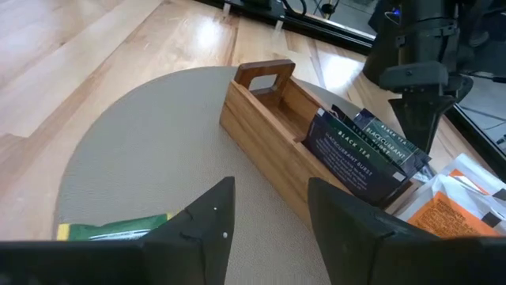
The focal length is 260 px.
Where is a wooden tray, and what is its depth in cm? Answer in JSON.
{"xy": [267, 114], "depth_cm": 20.7}
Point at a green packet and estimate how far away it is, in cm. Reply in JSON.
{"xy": [130, 229], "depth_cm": 15.5}
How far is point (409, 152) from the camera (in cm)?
16.2
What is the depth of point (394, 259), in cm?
5.5
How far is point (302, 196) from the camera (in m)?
0.20
